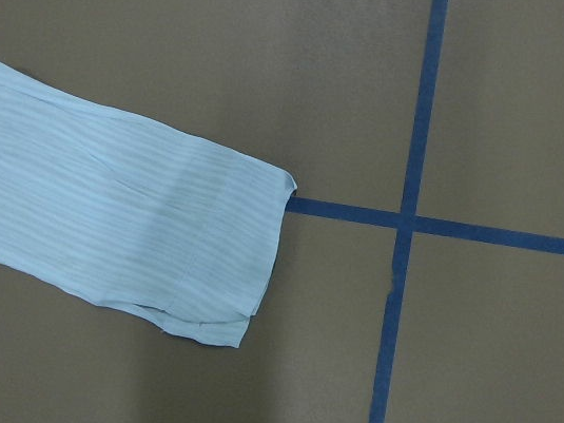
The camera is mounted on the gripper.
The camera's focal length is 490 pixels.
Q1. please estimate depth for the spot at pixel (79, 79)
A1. 31.7 centimeters

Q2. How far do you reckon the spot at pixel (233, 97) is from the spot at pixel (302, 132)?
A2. 5.0 centimeters

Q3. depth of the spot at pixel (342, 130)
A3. 30.8 centimeters

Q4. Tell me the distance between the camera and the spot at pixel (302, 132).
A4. 31.0 centimeters

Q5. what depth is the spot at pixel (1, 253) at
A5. 31.7 centimeters

